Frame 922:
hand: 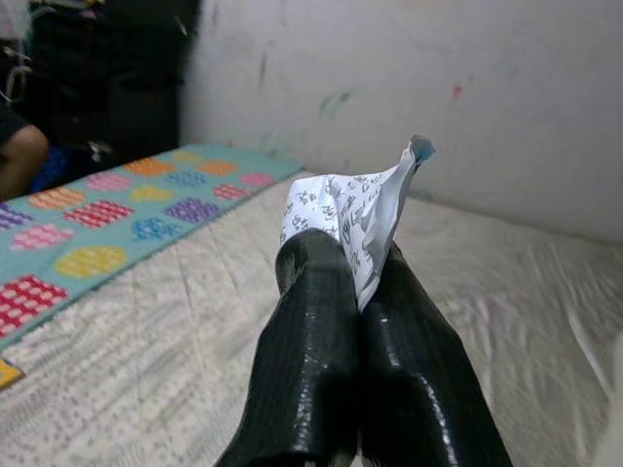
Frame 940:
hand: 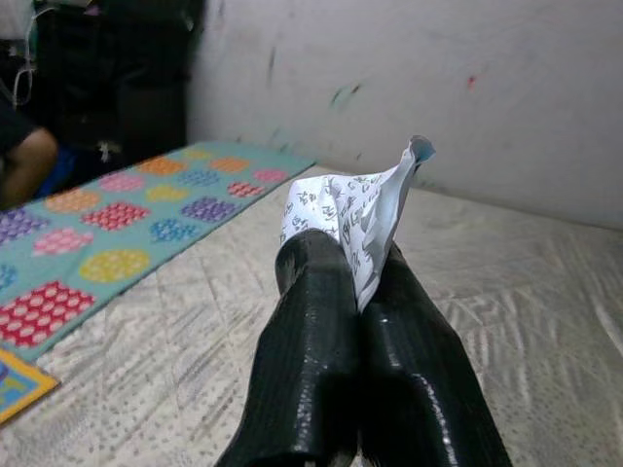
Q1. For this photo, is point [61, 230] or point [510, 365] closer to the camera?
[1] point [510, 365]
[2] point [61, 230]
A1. [1] point [510, 365]

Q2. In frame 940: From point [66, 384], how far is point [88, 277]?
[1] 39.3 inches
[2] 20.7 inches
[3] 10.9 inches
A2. [3] 10.9 inches

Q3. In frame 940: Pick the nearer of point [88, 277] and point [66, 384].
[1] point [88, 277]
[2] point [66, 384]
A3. [2] point [66, 384]

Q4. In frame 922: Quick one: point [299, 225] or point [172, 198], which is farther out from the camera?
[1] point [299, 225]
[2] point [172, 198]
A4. [2] point [172, 198]

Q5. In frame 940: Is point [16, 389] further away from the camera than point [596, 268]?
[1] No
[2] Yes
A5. [1] No

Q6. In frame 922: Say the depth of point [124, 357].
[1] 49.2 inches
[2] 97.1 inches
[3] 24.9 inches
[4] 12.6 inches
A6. [3] 24.9 inches

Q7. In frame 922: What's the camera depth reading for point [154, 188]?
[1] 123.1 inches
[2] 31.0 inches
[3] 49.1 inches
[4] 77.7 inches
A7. [3] 49.1 inches

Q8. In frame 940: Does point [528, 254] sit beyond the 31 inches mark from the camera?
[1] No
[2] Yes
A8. [2] Yes

